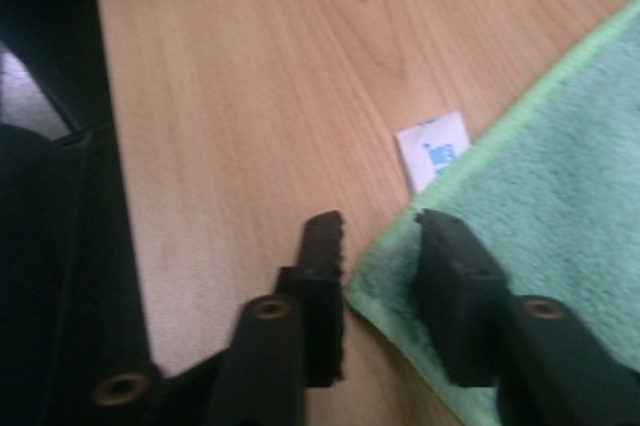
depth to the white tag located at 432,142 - 13 cm
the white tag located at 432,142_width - 2 cm
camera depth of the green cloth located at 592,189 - 11 cm
